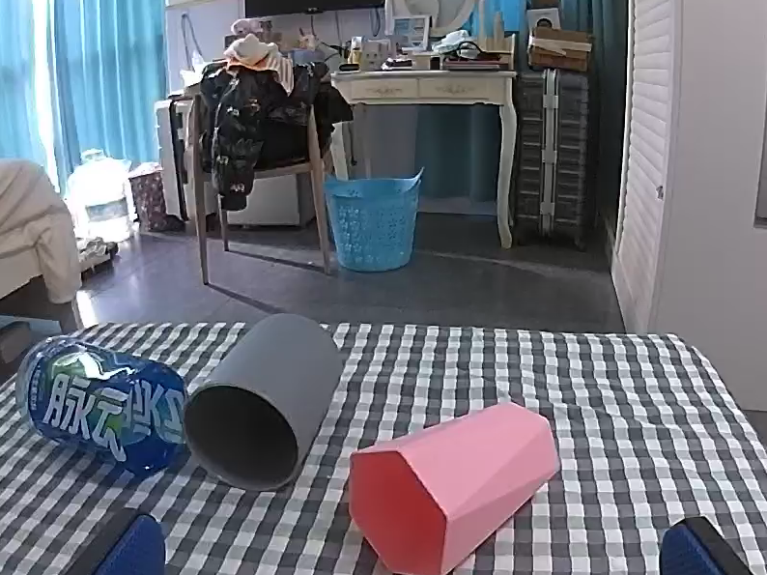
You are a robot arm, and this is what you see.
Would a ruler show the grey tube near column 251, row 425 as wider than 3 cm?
yes

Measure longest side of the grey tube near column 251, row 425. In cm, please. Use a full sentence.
From one end to the other, the grey tube near column 251, row 425 is roughly 10.9 cm.

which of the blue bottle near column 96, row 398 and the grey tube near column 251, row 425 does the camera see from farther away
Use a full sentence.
Depth comparison of the blue bottle near column 96, row 398 and the grey tube near column 251, row 425: the farther is the grey tube.

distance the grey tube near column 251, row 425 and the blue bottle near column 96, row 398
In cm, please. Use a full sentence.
A straight line from the grey tube near column 251, row 425 to the blue bottle near column 96, row 398 would be 10.0 cm long.

